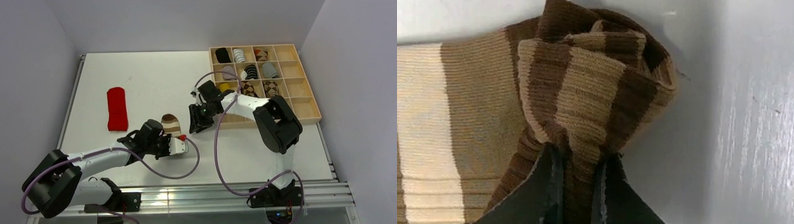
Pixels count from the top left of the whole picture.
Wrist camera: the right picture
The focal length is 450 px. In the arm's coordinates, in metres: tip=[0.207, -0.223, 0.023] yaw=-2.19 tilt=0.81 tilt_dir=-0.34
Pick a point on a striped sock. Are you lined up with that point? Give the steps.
Striped sock: pixel (402, 118)
Going straight down, the gripper lands at: (602, 148)
Offset right in the image ≈ -0.078 m
Offset up in the image ≈ 0.008 m
Image right, in the arm's axes = (cos(yaw), sin(yaw)) = (cos(-2.19), sin(-2.19)) = (-0.580, -0.814)
Image up, in the arm's axes = (-sin(yaw), cos(yaw)) = (0.814, -0.580)
Move = offset right · image right + offset up · image up = -0.078 · (-0.580, -0.814) + 0.008 · (0.814, -0.580) = (0.052, 0.059) m
Goal = tip + move = (0.207, -0.223) + (0.052, 0.059) = (0.259, -0.164) m
Length of the move = √(0.052² + 0.059²) = 0.079 m
Lined up (within 0.02 m)? 0.079 ≥ 0.02, so no
